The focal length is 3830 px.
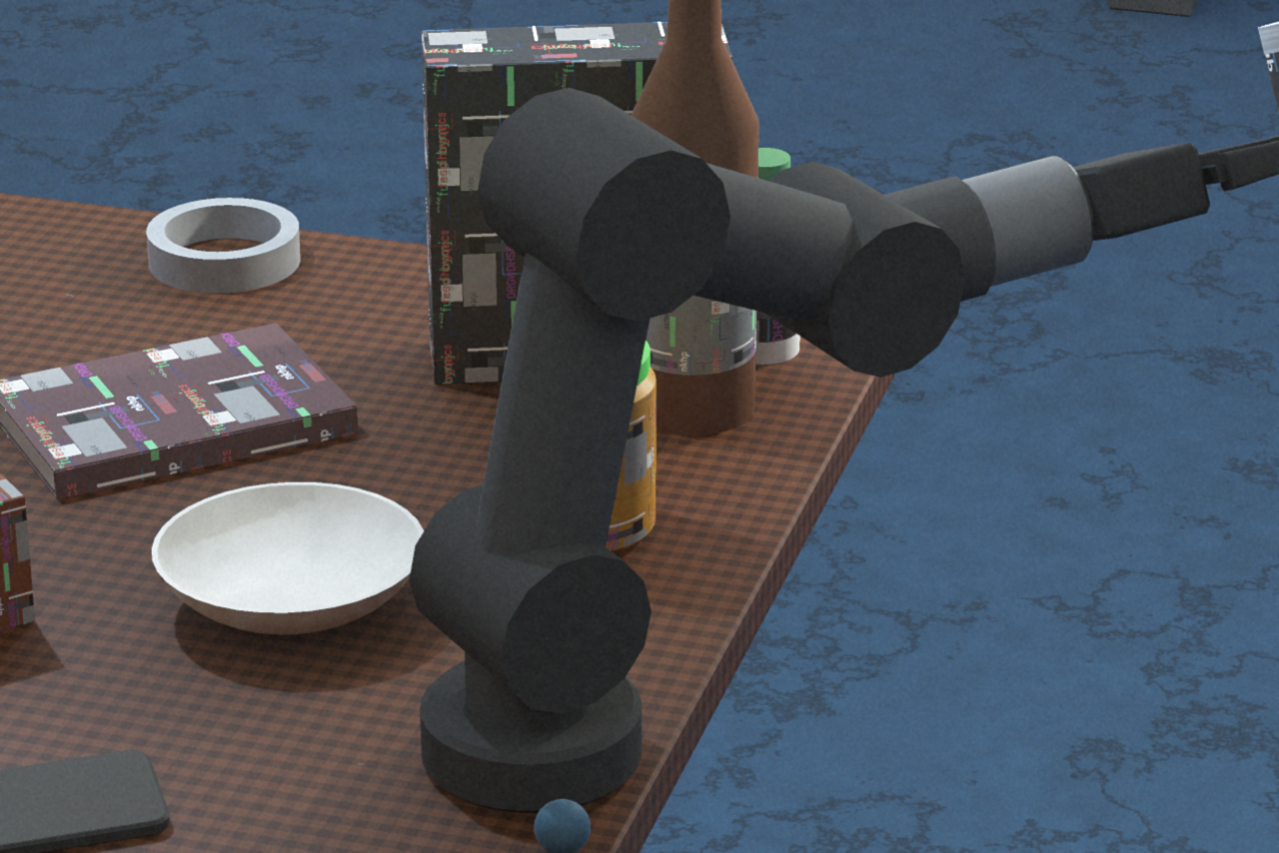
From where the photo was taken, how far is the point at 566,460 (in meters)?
1.857

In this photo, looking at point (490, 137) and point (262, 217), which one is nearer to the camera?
point (490, 137)

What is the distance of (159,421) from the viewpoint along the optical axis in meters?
2.261

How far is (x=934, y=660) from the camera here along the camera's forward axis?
3824 millimetres

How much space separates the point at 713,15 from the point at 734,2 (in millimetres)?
3320

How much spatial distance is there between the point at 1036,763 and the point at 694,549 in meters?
1.553

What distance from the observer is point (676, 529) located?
2.179m

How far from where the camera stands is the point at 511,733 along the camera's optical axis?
1914 millimetres

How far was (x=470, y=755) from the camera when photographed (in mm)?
1903

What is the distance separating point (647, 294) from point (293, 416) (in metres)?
0.495

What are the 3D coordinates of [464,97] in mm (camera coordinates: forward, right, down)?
(2263, -104, -194)

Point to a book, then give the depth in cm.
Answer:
(171,410), 227.4 cm

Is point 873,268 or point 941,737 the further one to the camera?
point 941,737

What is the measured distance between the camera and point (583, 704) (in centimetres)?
190.1

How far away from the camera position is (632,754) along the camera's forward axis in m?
1.932

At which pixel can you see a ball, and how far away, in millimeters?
(562, 827), 1862 millimeters

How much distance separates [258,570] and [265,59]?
3233mm

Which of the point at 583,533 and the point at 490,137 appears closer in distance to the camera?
the point at 583,533

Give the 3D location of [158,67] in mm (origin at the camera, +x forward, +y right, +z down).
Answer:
(5266, -661, -493)
